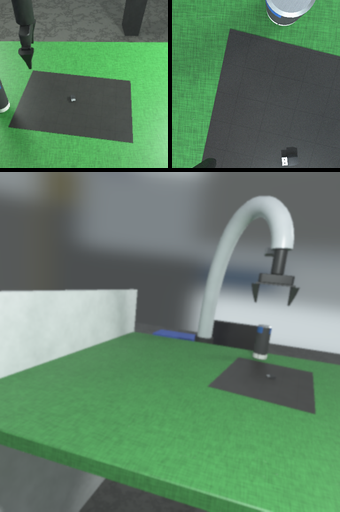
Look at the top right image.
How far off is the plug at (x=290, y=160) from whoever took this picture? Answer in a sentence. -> The range from the camera to the plug at (x=290, y=160) is 39.8 cm.
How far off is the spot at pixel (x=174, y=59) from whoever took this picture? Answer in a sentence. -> The range from the camera to the spot at pixel (x=174, y=59) is 39.3 cm.
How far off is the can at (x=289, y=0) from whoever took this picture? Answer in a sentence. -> The range from the camera to the can at (x=289, y=0) is 24.0 cm.
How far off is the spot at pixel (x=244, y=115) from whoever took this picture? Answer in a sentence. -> The range from the camera to the spot at pixel (x=244, y=115) is 40.1 cm.
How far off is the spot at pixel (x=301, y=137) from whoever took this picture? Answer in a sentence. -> The range from the camera to the spot at pixel (x=301, y=137) is 40.1 cm.
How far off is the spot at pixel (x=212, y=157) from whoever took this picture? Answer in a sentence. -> The range from the camera to the spot at pixel (x=212, y=157) is 41.6 cm.
